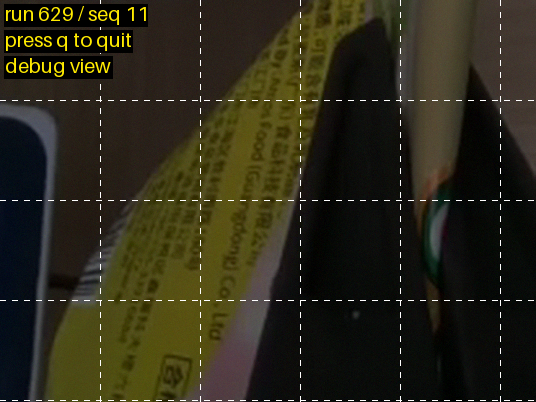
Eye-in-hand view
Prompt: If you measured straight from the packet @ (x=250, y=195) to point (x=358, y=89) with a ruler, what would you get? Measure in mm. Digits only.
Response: 27

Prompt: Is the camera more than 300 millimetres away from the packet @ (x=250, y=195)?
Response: No.

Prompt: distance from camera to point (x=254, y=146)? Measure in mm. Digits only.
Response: 117

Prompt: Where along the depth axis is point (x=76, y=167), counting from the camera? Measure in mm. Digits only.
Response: 299

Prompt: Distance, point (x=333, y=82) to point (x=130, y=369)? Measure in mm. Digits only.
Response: 52

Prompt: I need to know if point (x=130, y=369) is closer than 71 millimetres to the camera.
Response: No.

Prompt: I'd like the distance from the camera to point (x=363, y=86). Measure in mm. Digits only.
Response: 96

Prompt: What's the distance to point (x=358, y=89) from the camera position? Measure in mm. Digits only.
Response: 96

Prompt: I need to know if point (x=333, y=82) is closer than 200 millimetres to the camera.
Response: Yes.

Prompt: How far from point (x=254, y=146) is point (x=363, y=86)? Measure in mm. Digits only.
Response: 26

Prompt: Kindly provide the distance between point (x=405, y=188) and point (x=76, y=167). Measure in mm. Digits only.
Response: 231

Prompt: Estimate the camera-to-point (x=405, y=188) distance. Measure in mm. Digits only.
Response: 83

